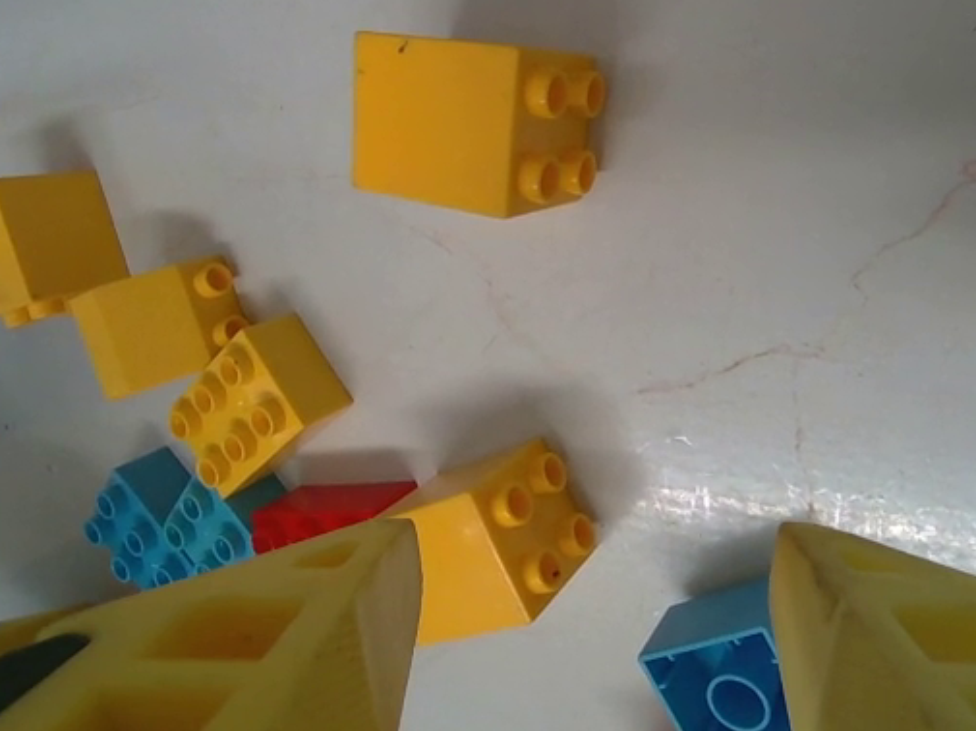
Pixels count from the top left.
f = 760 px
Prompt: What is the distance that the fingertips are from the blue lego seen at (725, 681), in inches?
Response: 3 inches

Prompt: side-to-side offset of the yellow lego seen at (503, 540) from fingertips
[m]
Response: Left by 0.02 meters

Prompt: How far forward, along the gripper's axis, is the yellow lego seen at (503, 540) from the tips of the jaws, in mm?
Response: 53 millimeters

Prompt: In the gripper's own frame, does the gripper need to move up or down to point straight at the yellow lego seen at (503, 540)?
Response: Down

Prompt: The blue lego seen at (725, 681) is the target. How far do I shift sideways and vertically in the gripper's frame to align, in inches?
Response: Right by 1 inch, down by 3 inches

